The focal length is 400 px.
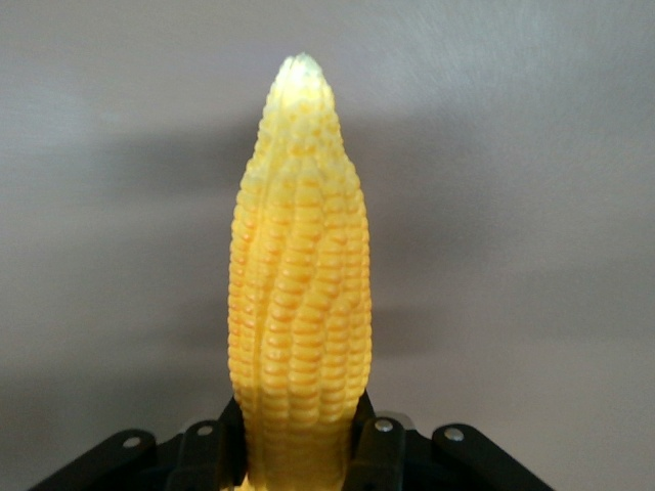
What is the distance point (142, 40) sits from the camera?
168mm

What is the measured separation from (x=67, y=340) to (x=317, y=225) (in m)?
0.199

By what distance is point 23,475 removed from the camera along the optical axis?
265mm

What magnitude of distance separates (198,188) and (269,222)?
0.314 ft

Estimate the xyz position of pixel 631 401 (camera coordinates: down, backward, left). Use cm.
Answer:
(8.0, -20.3, -15.6)

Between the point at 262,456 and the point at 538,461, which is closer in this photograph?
the point at 262,456

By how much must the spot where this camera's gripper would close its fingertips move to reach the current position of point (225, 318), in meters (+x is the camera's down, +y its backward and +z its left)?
(-0.022, -0.046, 0.045)

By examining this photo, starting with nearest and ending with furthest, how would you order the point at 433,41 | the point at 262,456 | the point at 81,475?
1. the point at 81,475
2. the point at 262,456
3. the point at 433,41

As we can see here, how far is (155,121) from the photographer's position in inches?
7.05

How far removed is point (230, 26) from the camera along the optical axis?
16.3 cm

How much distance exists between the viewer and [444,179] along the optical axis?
0.175 metres

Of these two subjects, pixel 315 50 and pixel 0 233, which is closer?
pixel 315 50

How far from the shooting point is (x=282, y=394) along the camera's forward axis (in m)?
0.113

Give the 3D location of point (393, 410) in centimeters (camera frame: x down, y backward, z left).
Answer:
(9.1, -21.8, -3.5)

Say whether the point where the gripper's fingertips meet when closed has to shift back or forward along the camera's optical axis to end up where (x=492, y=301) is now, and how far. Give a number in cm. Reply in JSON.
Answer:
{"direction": "forward", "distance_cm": 2.8}

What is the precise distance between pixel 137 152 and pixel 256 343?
12.3 cm

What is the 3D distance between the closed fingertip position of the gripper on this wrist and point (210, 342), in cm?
7.6

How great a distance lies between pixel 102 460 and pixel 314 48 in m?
0.159

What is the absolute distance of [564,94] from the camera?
0.159 metres

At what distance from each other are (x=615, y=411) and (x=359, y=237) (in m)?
0.192

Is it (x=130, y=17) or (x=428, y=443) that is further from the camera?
(x=130, y=17)

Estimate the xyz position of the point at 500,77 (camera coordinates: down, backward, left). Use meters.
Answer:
(-0.069, -0.159, -0.069)

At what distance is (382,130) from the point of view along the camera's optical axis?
170mm

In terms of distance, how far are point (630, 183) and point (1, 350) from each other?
34.0cm

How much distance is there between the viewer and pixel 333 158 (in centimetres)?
10.8

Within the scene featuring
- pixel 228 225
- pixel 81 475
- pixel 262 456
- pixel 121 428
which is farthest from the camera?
pixel 121 428

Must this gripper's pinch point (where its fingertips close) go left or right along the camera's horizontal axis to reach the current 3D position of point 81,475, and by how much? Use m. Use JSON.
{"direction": "left", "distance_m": 0.050}
